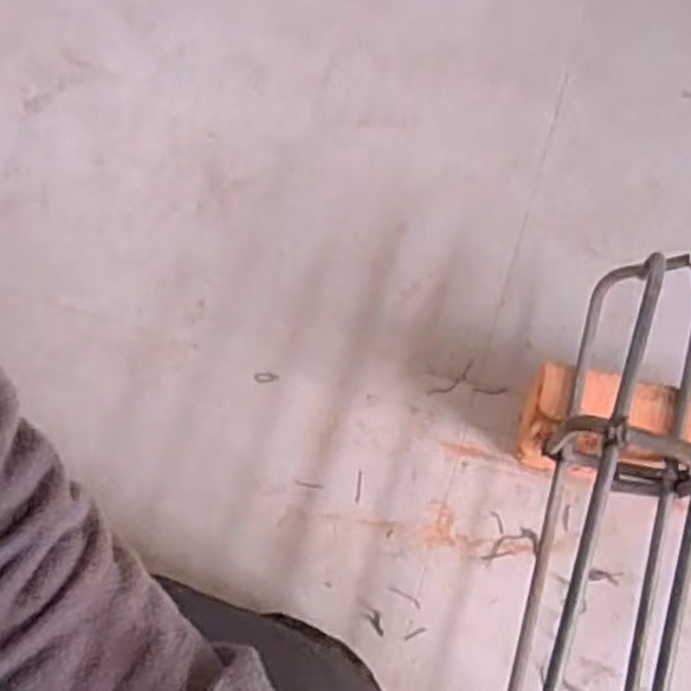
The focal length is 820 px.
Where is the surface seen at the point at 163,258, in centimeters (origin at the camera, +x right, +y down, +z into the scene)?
(-13.9, -6.6, 65.8)

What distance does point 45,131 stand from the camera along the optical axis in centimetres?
70.5

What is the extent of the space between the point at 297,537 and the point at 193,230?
0.841ft

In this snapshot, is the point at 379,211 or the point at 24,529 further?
the point at 379,211

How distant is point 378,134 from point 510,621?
39.6cm

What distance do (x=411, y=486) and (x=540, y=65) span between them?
37.0 centimetres

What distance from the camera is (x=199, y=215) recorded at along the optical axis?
26.38 inches

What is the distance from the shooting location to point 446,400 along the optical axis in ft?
1.981

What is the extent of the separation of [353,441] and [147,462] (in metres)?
0.150

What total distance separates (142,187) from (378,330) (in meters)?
0.225

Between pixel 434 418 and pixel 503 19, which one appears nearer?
pixel 434 418

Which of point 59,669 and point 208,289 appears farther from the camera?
point 208,289

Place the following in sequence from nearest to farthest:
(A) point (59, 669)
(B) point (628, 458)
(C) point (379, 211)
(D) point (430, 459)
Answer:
(A) point (59, 669)
(B) point (628, 458)
(D) point (430, 459)
(C) point (379, 211)

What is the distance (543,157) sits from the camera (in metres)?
0.660

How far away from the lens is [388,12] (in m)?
0.716

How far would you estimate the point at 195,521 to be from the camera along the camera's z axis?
59.1 cm

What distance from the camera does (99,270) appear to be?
662 mm

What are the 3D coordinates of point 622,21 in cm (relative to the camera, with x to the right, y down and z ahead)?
(23.8, -27.6, 69.8)

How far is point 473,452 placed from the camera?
23.21 inches

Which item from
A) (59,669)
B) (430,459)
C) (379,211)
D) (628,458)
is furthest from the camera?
(379,211)

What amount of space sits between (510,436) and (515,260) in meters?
0.141

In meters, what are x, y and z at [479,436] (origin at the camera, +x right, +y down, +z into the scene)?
(0.099, 0.067, 0.593)

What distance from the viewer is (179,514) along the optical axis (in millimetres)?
594
